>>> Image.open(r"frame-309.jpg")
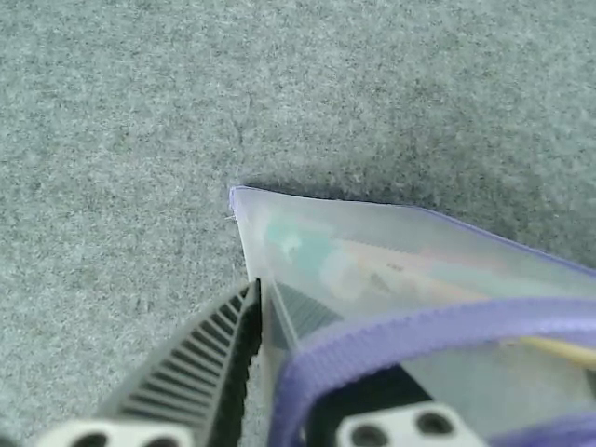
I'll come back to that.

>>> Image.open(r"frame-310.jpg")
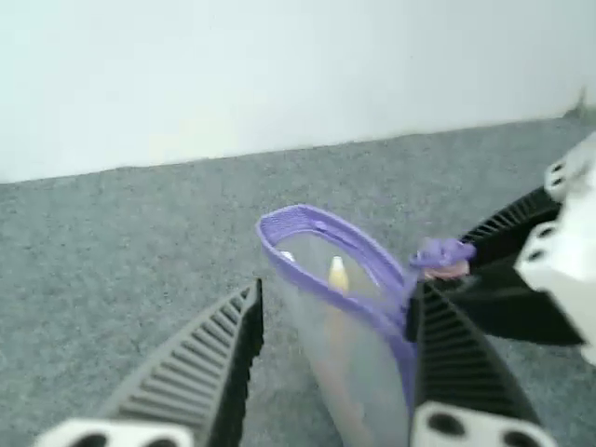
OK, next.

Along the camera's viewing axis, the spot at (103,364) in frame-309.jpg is 10.7 inches out.
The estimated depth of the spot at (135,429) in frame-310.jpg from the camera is 2.8 inches.
